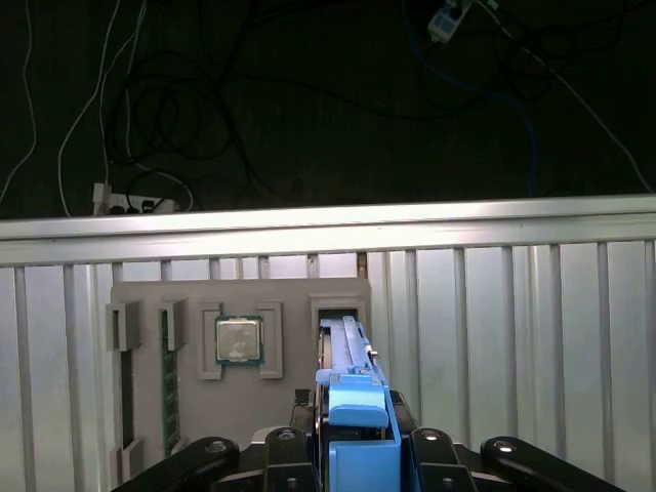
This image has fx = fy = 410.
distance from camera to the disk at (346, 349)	19.0 cm
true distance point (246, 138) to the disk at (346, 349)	107.5 cm
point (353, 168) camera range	117.3 cm
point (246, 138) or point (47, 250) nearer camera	point (47, 250)
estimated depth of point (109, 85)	117.6 cm
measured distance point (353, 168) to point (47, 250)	92.8 cm
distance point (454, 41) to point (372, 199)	51.8 cm
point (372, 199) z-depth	117.4 cm
